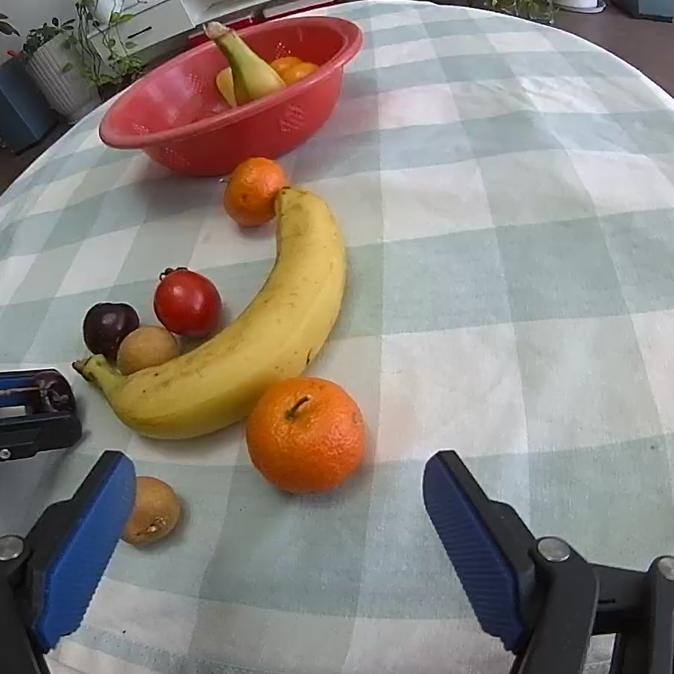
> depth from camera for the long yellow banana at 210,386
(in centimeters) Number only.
16.0
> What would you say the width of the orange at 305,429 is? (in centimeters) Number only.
3.7
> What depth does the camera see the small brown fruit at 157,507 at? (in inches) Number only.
5.8
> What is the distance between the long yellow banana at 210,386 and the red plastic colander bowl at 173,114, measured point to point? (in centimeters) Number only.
27.9
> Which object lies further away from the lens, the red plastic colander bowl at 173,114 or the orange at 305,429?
red plastic colander bowl
